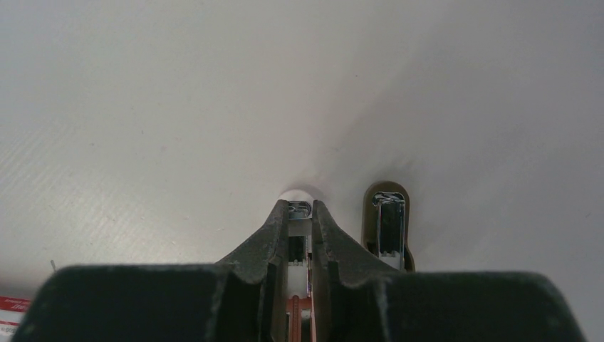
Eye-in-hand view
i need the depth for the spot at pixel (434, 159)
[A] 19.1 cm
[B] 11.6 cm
A

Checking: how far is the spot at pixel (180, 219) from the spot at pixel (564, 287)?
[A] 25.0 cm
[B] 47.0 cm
A

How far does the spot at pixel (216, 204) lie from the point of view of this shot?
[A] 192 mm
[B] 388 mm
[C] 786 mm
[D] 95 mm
A

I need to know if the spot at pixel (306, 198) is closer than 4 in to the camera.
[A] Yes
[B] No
B

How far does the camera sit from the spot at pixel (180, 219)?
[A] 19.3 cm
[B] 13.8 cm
A

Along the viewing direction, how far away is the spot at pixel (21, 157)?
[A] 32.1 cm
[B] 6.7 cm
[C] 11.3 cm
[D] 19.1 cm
D

